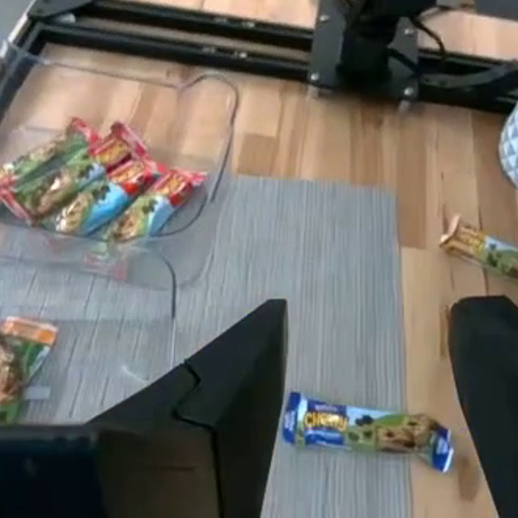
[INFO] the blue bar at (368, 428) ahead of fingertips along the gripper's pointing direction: 22.1 centimeters
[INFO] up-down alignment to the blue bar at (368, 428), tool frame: Down 21.3 centimeters
